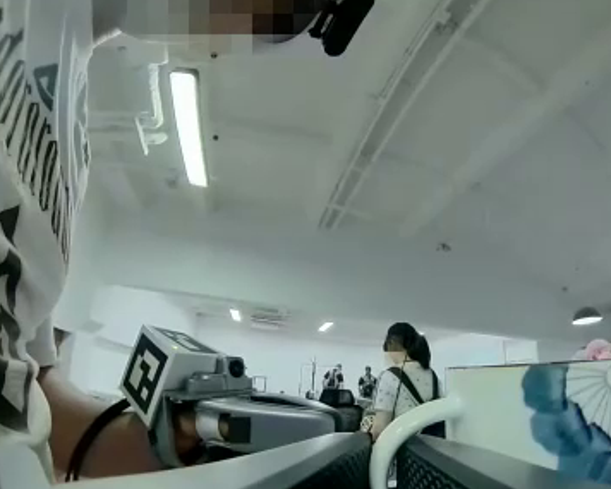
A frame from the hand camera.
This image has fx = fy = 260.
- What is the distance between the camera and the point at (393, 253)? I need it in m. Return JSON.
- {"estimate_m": 3.85}
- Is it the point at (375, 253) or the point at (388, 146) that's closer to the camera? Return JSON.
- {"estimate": "point at (388, 146)"}
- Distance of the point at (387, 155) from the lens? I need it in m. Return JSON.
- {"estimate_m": 2.84}
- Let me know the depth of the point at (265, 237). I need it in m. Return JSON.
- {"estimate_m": 3.77}
